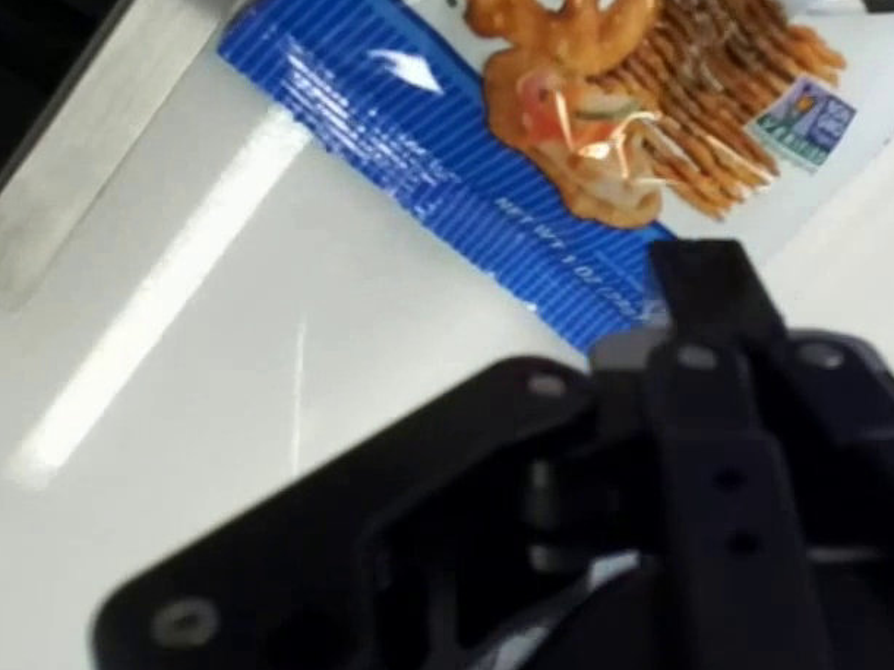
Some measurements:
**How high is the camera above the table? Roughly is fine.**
It's 223 mm up.

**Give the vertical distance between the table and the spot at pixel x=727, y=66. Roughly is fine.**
It's 24 mm up.

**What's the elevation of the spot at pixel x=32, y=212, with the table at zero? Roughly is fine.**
Its height is 0 mm.

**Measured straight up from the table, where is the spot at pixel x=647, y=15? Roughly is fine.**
It's 20 mm up.

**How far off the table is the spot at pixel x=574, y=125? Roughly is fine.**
It's 19 mm up.

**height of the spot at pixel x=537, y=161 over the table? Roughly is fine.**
It's 17 mm up.

